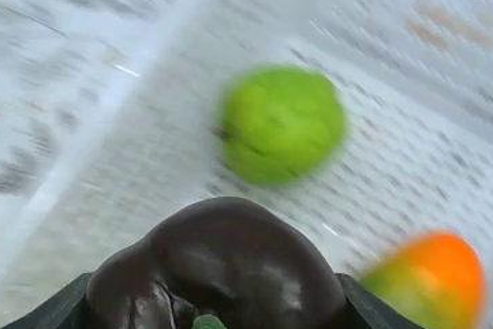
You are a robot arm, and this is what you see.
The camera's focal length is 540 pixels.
From the viewpoint of this photo, the bumpy green fruit near (284, 123) is 11 inches away.
